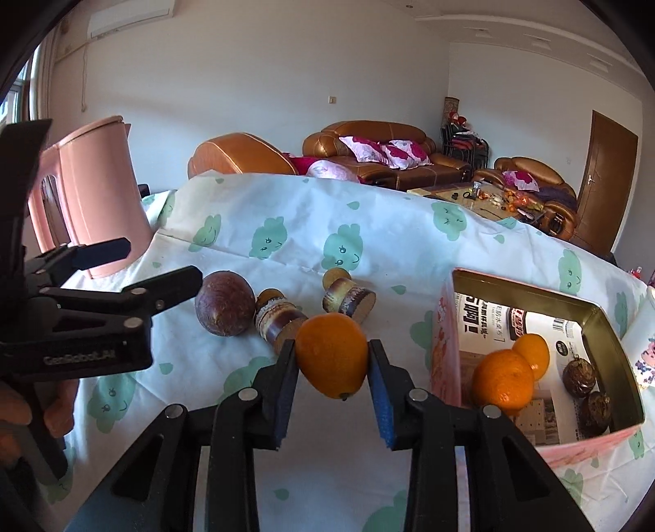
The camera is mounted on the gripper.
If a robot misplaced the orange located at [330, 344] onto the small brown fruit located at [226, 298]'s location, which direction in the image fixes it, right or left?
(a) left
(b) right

b

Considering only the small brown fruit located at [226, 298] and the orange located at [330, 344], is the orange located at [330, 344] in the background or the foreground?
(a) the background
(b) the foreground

b

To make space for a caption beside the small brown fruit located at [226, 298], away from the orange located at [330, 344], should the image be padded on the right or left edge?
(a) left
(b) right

a

